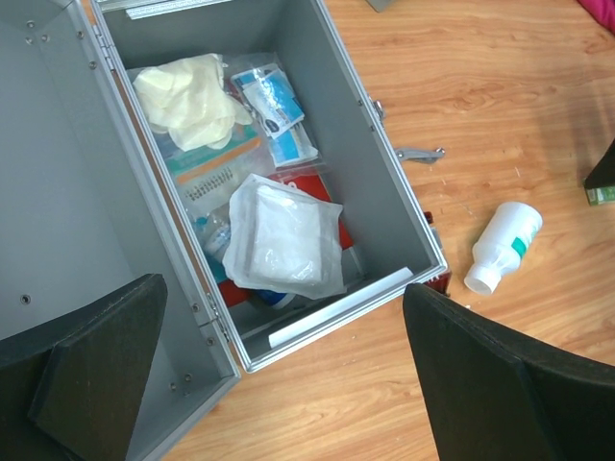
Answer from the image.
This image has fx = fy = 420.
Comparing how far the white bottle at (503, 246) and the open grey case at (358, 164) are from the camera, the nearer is the open grey case.
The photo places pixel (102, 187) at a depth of 0.246m.
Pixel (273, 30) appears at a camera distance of 0.364m.
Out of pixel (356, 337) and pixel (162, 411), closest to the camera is pixel (162, 411).
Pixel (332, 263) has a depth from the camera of 0.358m.
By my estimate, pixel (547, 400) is 0.070m from the camera.
